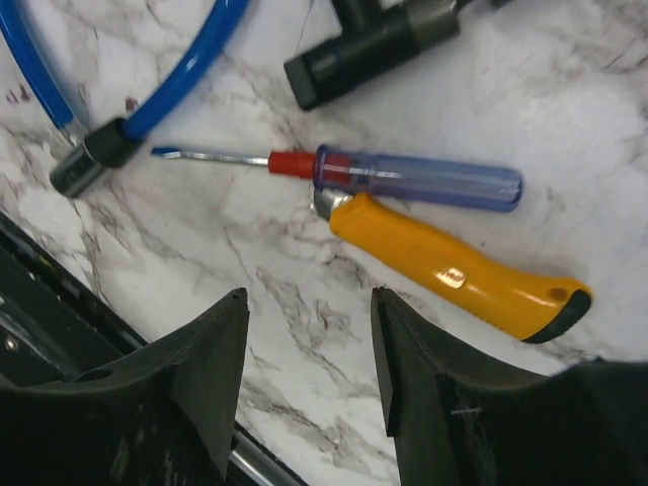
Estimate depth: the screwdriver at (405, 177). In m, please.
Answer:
0.184 meters
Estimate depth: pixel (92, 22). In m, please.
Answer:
0.218 meters
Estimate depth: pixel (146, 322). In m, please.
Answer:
0.288 meters
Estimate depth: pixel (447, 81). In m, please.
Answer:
0.182 meters
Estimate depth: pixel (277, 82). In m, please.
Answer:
0.203 meters
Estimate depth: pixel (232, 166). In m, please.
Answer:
0.226 meters
